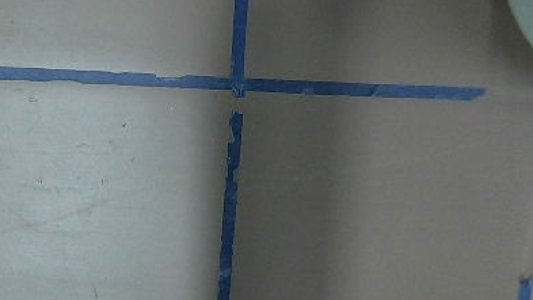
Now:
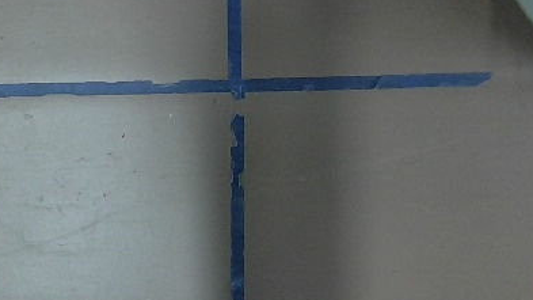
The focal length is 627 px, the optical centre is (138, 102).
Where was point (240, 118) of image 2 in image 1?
[239, 116]
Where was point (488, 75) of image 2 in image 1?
[484, 91]
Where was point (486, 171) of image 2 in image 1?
[472, 183]
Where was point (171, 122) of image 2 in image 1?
[172, 116]
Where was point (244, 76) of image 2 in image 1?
[246, 76]
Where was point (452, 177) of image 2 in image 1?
[439, 186]
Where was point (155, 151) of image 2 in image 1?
[154, 142]
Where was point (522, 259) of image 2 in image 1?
[500, 269]
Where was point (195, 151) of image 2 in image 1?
[194, 145]
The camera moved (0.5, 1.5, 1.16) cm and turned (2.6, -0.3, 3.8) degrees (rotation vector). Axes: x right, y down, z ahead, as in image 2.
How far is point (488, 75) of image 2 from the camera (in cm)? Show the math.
Same point in image 1: (484, 91)
Lens distortion: small
With the camera's turn undone = (484, 91) rotated by (-2.6, 0.3, -3.8) degrees = (488, 96)
Parallax in y = 96 - 75 = 21 px
Pixels from centre = 96 - 102 = -6 px
Depth = (focal length × move down - pixels from centre × move ahead) / parallax = (627 × 1.5 - (-6) × 1.16) / 21 = (940.5 - (-6.96)) / 21 = 947.46 / 21 = 45.1 cm
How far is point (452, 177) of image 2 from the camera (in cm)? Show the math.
Same point in image 1: (439, 186)
Lens distortion: small
With the camera's turn undone = (439, 186) rotated by (-2.6, 0.3, -3.8) degrees = (451, 195)
Parallax in y = 195 - 177 = 18 px
Pixels from centre = 195 - 102 = 93 px
Depth = (focal length × move down - pixels from centre × move ahead) / parallax = (627 × 1.5 - 93 × 1.16) / 18 = (940.5 - 107.88) / 18 = 832.62 / 18 = 46.3 cm
